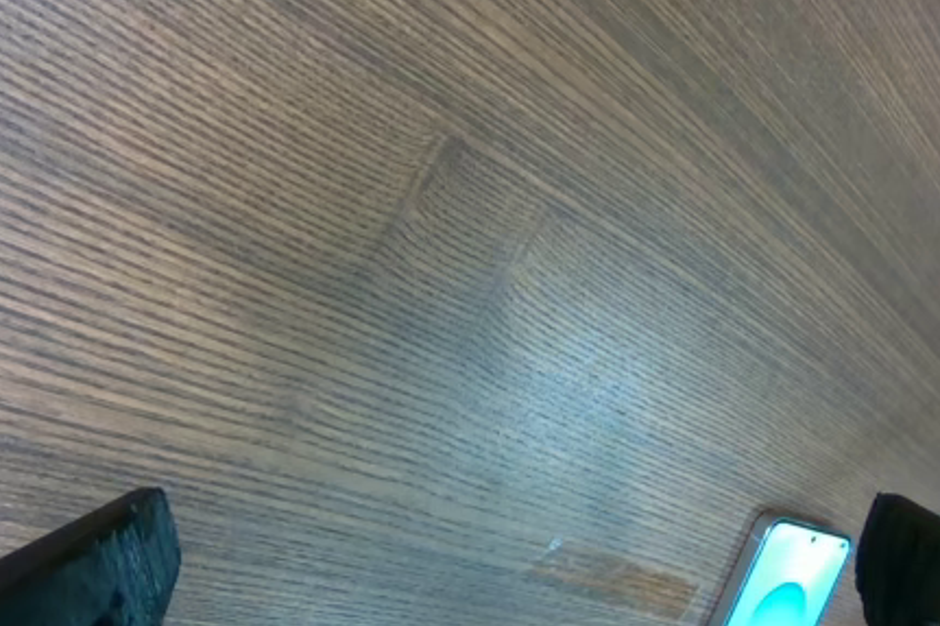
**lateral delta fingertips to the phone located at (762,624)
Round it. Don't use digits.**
Ten centimetres to the right

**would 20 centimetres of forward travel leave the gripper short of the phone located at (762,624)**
No

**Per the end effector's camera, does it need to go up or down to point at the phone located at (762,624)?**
Down

